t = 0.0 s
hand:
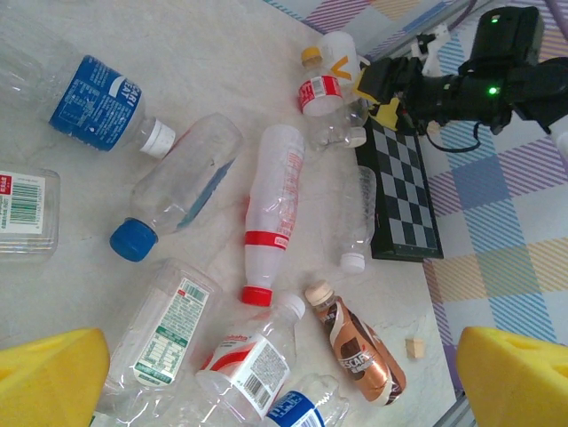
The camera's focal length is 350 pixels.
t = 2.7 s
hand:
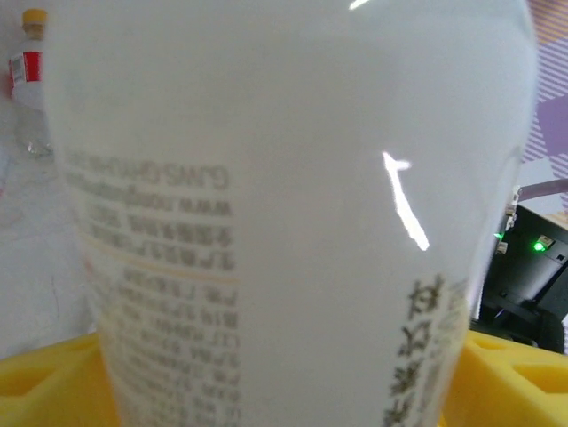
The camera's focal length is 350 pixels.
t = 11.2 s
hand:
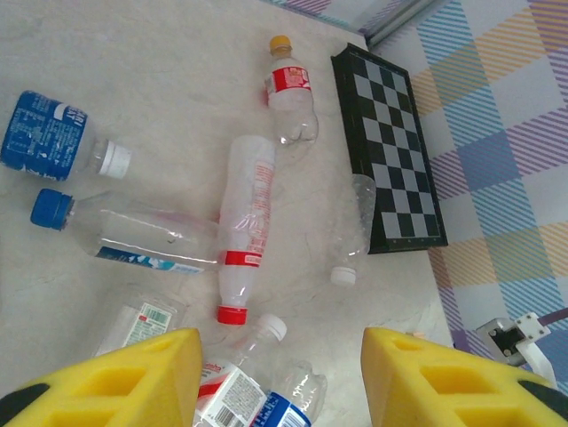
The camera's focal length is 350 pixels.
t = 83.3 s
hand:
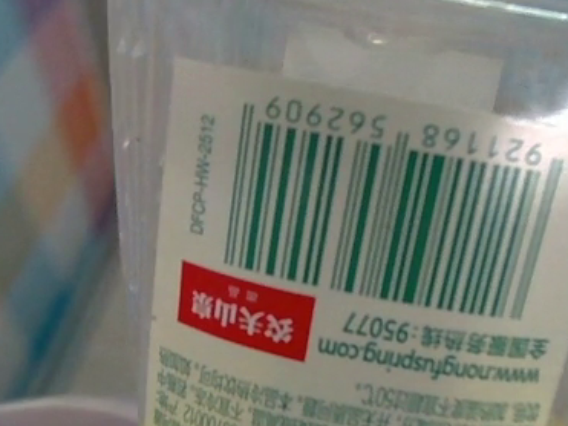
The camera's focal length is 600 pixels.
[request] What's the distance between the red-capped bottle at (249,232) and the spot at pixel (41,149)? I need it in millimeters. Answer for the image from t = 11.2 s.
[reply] Roughly 195 millimetres
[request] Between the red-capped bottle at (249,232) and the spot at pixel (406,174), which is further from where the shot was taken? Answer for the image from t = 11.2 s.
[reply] The spot at pixel (406,174)
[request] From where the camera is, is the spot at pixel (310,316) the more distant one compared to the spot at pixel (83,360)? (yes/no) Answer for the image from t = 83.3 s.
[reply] No
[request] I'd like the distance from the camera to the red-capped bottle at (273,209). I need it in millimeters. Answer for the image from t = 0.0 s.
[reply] Roughly 372 millimetres
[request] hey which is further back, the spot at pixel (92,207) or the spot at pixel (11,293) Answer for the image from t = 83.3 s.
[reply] The spot at pixel (92,207)
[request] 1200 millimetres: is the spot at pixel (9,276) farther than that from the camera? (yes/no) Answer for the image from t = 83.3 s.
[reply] No
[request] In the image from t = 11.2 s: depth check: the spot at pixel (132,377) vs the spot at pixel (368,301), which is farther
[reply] The spot at pixel (368,301)
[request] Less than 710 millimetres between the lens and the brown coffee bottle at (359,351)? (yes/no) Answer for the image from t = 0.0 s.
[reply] Yes
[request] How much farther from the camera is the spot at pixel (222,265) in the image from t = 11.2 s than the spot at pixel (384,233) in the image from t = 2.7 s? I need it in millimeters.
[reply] 300 millimetres
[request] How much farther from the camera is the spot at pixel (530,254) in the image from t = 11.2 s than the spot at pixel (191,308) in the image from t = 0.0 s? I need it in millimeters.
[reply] 334 millimetres
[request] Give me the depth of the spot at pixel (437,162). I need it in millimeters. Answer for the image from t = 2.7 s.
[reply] Roughly 69 millimetres
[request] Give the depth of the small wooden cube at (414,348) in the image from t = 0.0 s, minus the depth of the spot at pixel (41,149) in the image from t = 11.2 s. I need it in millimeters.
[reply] 301 millimetres
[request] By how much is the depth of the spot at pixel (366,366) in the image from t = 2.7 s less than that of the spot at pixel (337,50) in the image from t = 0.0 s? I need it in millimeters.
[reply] 495 millimetres
